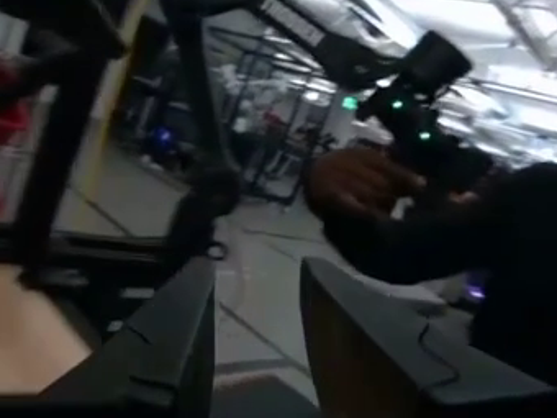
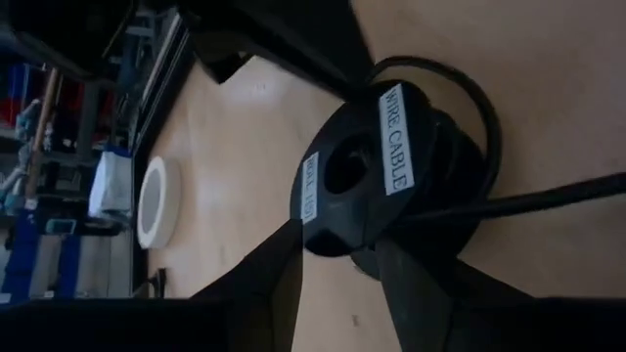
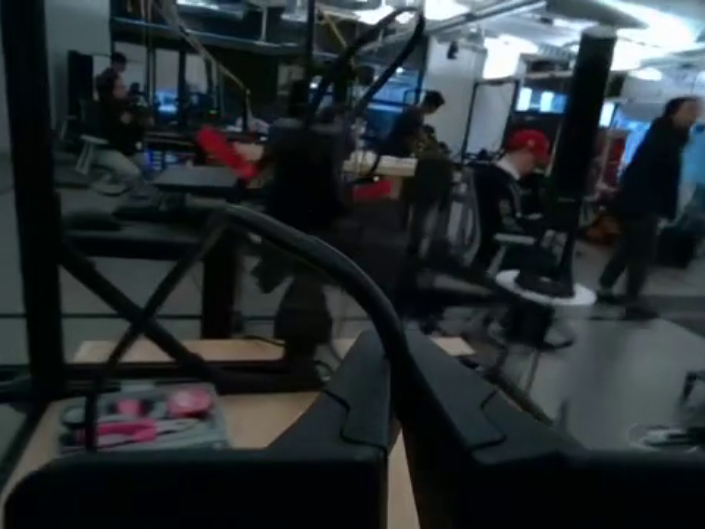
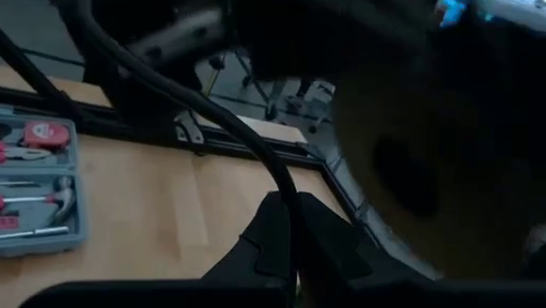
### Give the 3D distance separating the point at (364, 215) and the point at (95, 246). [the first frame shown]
357 mm

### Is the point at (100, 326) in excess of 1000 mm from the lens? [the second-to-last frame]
Yep

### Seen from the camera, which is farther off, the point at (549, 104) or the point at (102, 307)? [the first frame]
The point at (549, 104)

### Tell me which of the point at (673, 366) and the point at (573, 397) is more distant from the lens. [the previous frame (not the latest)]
The point at (673, 366)

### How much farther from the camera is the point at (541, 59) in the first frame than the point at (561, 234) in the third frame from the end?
4506 mm

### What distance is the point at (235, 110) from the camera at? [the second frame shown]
293 mm

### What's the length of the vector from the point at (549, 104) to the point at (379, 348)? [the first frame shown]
5137 mm

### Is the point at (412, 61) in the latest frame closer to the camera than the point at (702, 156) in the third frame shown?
Yep

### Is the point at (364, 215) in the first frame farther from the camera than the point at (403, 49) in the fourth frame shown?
Yep

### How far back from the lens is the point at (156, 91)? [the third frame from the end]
494 mm

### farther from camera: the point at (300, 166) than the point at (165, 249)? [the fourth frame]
Yep

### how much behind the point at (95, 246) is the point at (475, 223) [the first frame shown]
107 mm

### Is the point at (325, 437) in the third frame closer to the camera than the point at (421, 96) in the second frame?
Yep

